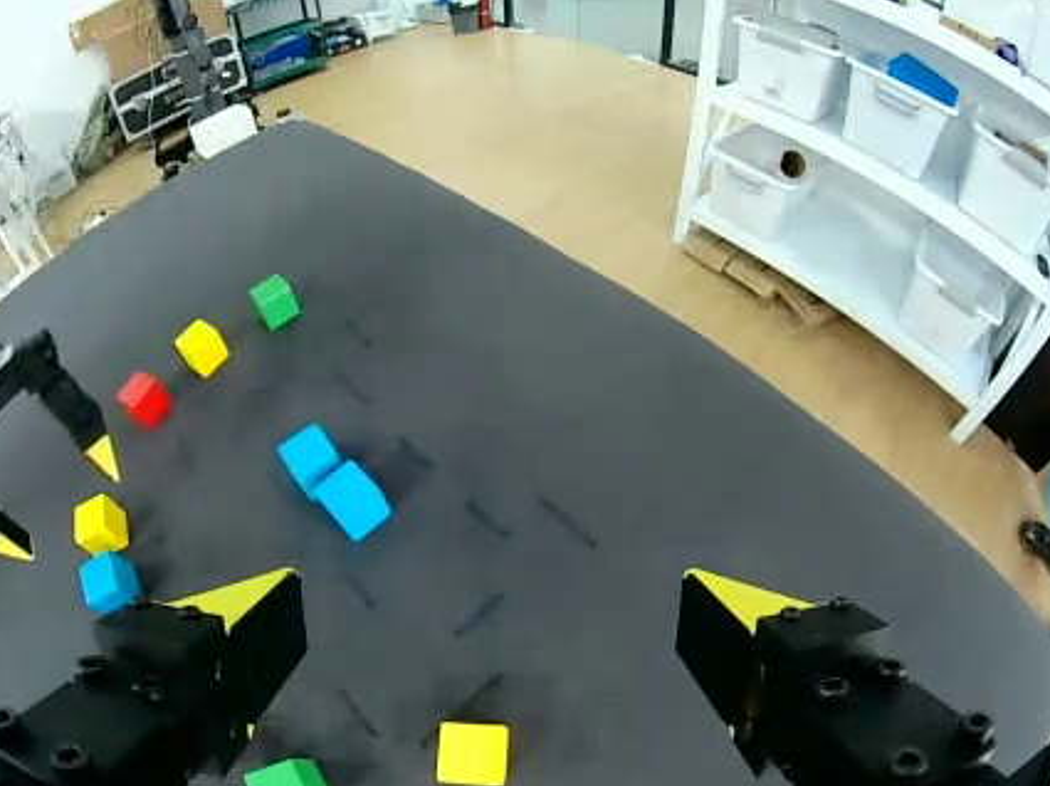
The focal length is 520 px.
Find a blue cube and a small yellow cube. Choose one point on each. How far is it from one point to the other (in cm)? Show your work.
Blue cube: at (354, 500), depth ≈ 28.0 cm
Small yellow cube: at (102, 522), depth ≈ 26.6 cm
Gap across the image ≈ 19.1 cm
Depth gap = 28.0 - 26.6 = 1.4 cm
Straight-line distance = √(gap across the image² + depth gap²) = √(19.1² + 1.4²) = 19.2 cm
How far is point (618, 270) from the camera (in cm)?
150.3
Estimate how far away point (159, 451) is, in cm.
33.7
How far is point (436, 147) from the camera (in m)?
2.049
